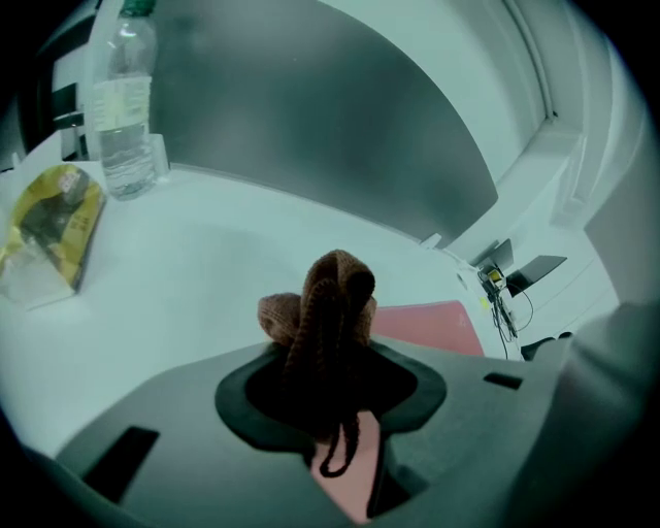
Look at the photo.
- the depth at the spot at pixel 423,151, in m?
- The distance from the camera to the spot at pixel 423,151 is 0.188m.
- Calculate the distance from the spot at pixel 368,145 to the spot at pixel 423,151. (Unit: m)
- In the real scene, the spot at pixel 368,145 and the spot at pixel 423,151 are separated by 0.092m, point to point.
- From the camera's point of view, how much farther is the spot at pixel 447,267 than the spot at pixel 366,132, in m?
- How much farther the spot at pixel 447,267 is than the spot at pixel 366,132 from the camera: 0.258m.
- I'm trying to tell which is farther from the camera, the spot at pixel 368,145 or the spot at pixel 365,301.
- Looking at the spot at pixel 368,145 and the spot at pixel 365,301, the one further back is the spot at pixel 368,145.
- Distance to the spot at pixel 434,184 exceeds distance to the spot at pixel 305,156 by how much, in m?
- The spot at pixel 434,184 sits deeper in the scene than the spot at pixel 305,156, by 0.058m.
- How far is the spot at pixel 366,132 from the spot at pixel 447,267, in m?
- The distance from the spot at pixel 366,132 to the spot at pixel 447,267 is 0.450m.
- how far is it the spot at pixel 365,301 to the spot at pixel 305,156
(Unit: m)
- The real-world distance between the spot at pixel 365,301 and the spot at pixel 305,156 is approximately 0.196m.
